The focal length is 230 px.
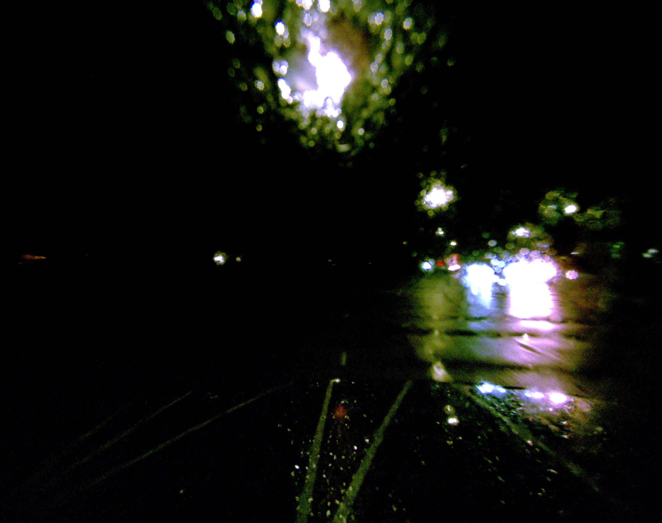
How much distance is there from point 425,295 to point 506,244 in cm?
7546

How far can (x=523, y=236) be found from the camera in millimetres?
66621

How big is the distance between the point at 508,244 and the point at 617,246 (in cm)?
2512

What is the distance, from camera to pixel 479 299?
9843 millimetres

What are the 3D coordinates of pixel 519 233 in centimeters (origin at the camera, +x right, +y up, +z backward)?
(5419, 889, -6745)

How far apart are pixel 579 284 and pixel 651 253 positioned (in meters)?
46.4

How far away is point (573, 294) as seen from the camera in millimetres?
11093

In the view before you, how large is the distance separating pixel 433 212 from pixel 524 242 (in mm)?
51213

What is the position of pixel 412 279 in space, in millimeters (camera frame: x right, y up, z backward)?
(7428, -1400, -21463)

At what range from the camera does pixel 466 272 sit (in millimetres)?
40185

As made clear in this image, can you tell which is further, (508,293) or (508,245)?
(508,245)

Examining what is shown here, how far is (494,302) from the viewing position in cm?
924

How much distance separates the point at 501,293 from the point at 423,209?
2669cm

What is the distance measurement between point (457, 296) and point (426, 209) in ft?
91.7

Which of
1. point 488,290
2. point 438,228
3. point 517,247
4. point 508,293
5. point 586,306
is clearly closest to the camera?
point 586,306

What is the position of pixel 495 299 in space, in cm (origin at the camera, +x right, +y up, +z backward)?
(705, -151, -1004)

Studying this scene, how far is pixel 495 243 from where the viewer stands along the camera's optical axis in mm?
43784

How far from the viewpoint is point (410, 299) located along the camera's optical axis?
10.4 meters

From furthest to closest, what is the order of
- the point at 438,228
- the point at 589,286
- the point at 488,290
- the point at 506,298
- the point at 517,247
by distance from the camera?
the point at 517,247, the point at 438,228, the point at 589,286, the point at 488,290, the point at 506,298

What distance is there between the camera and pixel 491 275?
1104 inches

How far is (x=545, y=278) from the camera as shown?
17102 mm

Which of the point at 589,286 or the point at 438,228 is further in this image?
the point at 438,228

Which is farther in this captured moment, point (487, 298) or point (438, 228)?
point (438, 228)
